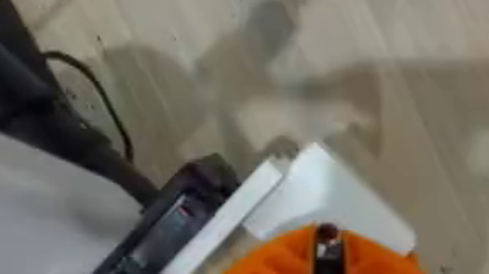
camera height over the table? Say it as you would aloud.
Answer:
Three hundred eighty-seven millimetres.
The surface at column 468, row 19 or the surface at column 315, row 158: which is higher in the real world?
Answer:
The surface at column 315, row 158.
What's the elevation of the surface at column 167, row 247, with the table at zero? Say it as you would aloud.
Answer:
One hundred ninety-one millimetres.
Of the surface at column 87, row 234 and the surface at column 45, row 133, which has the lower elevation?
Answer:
The surface at column 45, row 133.
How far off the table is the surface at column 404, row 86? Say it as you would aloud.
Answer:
Zero millimetres.
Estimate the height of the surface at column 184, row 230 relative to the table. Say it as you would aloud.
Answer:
One hundred eighty-nine millimetres.
